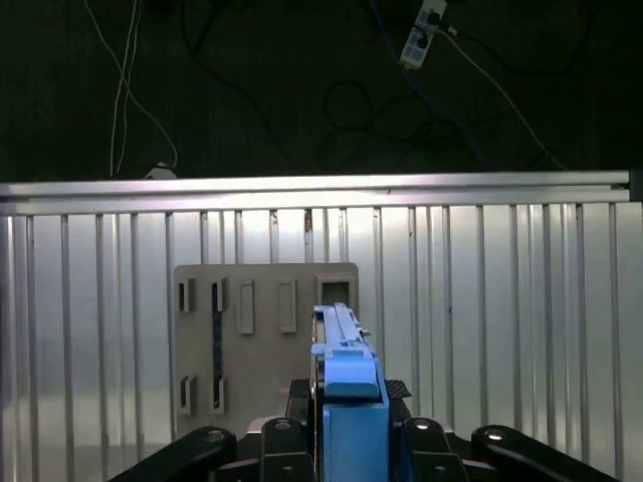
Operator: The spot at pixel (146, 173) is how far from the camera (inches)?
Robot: That's 50.4 inches.
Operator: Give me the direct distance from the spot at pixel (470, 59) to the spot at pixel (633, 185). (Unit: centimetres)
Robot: I'd say 99.5 centimetres.
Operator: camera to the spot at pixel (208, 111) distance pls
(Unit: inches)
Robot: Roughly 50.4 inches.
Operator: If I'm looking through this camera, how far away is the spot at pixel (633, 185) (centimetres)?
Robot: That's 46.2 centimetres.
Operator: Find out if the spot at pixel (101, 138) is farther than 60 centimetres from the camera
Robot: yes
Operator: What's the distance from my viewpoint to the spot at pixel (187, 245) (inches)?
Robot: 17.9 inches.
